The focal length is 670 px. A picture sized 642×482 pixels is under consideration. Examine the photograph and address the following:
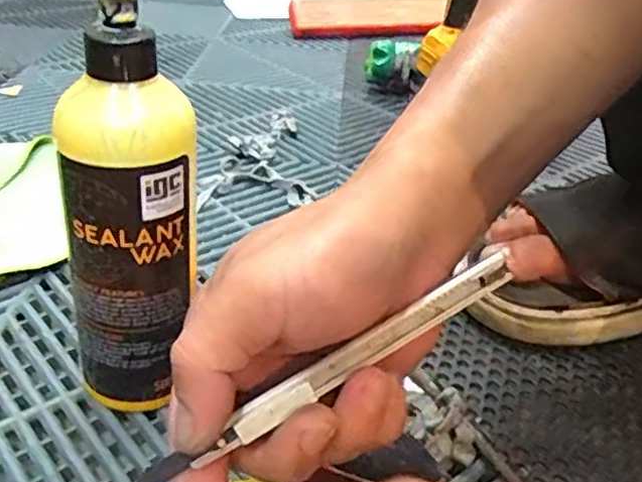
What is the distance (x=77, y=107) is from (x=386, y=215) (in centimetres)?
14.9

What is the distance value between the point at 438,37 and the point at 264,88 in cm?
21.4

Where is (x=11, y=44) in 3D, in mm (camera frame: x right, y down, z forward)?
(-414, -263, 879)

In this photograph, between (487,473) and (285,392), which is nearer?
(285,392)

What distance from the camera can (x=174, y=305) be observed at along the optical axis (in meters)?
0.335

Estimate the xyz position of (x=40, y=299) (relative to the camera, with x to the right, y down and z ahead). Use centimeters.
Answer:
(-18.7, 3.9, 44.0)

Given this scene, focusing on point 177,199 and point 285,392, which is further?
point 177,199

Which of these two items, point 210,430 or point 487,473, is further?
point 487,473

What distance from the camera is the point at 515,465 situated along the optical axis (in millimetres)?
346

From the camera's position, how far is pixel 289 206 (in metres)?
0.571

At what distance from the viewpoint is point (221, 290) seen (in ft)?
0.702

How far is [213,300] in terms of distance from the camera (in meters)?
0.213

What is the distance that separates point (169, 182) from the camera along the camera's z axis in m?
0.299

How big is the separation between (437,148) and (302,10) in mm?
814

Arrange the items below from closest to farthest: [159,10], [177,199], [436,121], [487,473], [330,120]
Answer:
1. [436,121]
2. [177,199]
3. [487,473]
4. [330,120]
5. [159,10]

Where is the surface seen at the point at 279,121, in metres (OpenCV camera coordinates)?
(-0.043, -0.125, 0.704)

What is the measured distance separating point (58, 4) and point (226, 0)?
27.3 centimetres

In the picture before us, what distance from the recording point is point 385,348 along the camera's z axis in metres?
0.242

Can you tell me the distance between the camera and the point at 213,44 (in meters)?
0.968

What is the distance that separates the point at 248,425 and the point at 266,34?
2.816ft

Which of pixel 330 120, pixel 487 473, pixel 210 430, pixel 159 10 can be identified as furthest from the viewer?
pixel 159 10

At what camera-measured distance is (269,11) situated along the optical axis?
117.0 cm

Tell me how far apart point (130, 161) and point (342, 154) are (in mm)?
401
